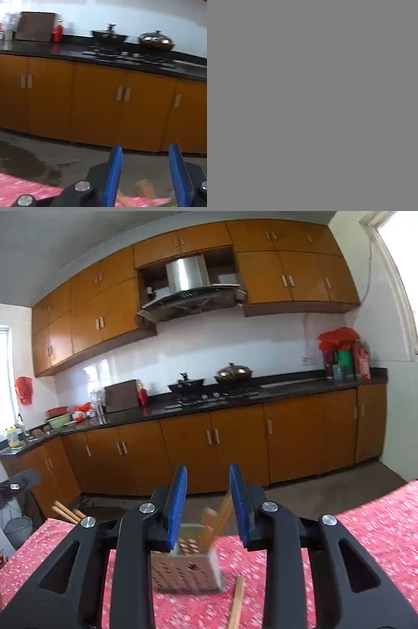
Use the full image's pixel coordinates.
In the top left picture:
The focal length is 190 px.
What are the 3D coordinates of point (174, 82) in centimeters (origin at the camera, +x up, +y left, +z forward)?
(15.4, -50.8, 132.5)

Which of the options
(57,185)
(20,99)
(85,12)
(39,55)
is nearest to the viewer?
(57,185)

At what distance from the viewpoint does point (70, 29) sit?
180.2 centimetres

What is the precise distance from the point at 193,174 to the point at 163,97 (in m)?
1.353

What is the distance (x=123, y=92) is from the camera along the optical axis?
1.390 m

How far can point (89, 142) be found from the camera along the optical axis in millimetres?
1586

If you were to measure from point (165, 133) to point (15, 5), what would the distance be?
1987 mm

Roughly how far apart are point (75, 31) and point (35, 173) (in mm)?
1320

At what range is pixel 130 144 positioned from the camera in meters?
1.560

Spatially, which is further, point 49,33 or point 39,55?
point 49,33

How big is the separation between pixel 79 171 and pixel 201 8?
1855 millimetres

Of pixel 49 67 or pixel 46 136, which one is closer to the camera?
pixel 49 67

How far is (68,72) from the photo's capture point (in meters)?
1.370

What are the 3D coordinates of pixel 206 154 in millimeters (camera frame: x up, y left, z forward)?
(-503, -974, 1623)

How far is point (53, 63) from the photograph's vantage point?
1.355 m

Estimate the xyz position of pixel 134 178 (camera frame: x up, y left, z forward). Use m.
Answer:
(-0.550, -0.207, 1.334)

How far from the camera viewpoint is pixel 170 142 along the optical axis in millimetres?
1521

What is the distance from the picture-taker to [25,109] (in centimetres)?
152.2

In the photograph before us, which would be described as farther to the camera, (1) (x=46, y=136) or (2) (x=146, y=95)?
(1) (x=46, y=136)

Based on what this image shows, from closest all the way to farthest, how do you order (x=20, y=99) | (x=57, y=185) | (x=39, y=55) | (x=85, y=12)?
(x=57, y=185) → (x=39, y=55) → (x=20, y=99) → (x=85, y=12)

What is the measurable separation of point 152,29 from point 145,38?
369 mm

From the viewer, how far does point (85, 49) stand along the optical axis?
158.5cm

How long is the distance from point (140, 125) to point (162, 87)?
35.1cm
